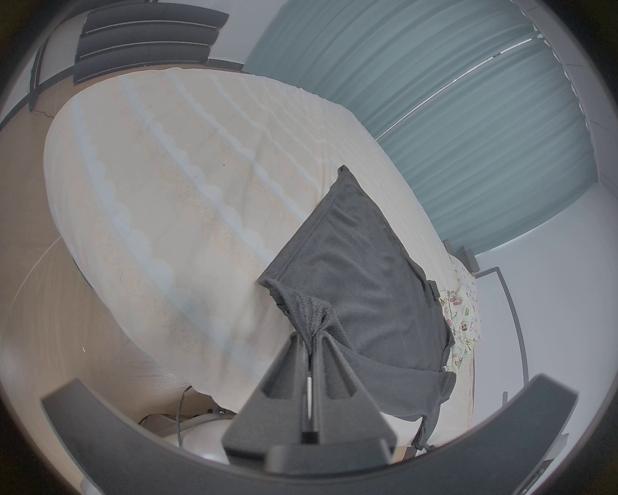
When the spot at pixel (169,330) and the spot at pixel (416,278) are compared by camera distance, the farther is the spot at pixel (416,278).
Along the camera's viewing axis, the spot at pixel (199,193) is 5.2 inches out.
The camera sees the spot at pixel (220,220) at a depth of 5.4 inches.
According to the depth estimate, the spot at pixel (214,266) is 4.7 inches from the camera.
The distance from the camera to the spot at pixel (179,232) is 4.3 inches.
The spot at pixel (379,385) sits 6.4 inches from the camera.
